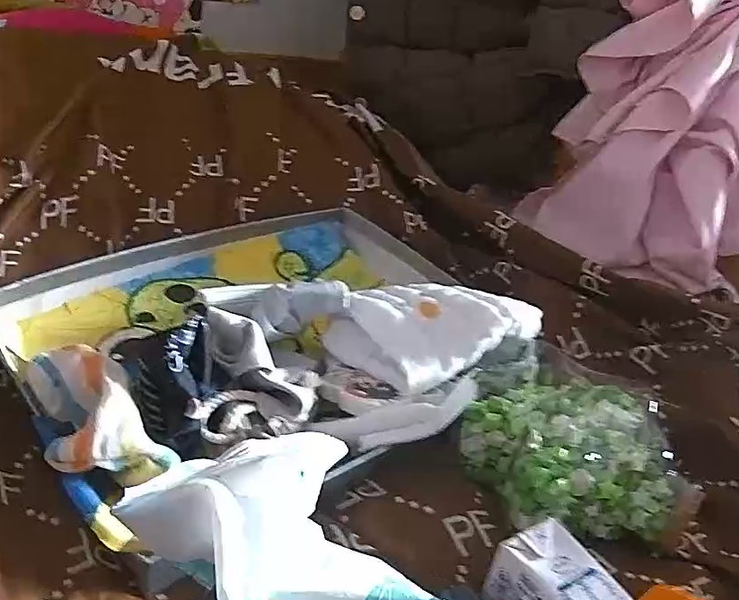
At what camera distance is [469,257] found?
2.150 ft

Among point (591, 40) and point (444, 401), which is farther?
point (591, 40)

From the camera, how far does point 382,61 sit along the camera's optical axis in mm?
883

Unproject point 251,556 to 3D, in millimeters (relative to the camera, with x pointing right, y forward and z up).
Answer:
(-25, 134, -54)

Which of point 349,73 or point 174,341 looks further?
point 349,73

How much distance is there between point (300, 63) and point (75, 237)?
71.4 cm

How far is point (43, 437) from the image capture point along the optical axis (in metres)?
0.33

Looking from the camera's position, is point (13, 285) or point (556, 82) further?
point (556, 82)

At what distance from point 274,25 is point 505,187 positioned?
0.56m

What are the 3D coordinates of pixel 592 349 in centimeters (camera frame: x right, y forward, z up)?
(19.1, 55.6, -3.7)

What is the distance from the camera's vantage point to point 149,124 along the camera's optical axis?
2.047 feet

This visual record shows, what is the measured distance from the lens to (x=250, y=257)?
58.9 centimetres

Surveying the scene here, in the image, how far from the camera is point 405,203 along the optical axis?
70.7 cm

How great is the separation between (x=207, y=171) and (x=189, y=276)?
0.424ft

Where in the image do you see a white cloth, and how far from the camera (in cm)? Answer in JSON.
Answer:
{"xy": [281, 595], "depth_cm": 13.3}

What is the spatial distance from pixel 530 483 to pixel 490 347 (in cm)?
10.3

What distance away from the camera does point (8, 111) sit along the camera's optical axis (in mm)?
558

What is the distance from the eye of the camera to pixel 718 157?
572 mm
